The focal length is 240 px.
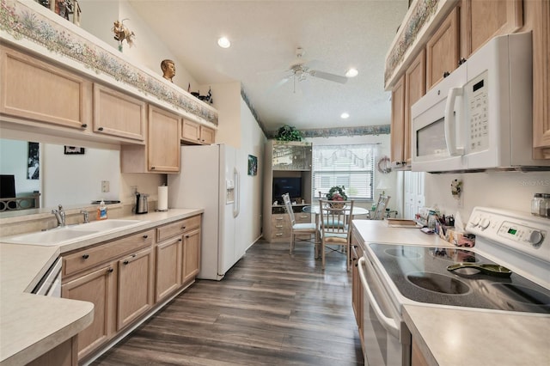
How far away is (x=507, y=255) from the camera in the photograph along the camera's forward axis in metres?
1.06

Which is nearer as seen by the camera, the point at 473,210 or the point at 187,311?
the point at 473,210

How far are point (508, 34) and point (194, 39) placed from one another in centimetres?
320

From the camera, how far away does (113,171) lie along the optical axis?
2494mm

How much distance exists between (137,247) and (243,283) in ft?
4.61

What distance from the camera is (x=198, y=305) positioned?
2.45m

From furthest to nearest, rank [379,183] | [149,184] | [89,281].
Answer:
1. [379,183]
2. [149,184]
3. [89,281]

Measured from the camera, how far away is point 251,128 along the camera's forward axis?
14.7 ft

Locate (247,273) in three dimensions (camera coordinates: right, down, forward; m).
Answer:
(-0.39, 1.25, 3.28)

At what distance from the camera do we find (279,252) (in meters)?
4.27

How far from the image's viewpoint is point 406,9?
2.48 m

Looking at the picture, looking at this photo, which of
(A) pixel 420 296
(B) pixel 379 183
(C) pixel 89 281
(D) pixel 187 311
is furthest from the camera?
(B) pixel 379 183

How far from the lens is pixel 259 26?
2.78m

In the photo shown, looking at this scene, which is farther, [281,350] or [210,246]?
[210,246]

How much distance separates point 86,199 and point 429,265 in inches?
112

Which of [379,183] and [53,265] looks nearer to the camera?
[53,265]

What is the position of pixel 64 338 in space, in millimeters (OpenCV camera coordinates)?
(-534, 393, 601)

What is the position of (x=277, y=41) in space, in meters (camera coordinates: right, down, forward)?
(0.03, -1.78, 2.99)

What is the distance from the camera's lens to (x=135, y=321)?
2049 mm

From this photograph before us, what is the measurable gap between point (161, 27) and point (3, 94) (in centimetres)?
210

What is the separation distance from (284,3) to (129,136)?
2081mm

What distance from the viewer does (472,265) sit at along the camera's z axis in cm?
102

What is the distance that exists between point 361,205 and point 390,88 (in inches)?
142
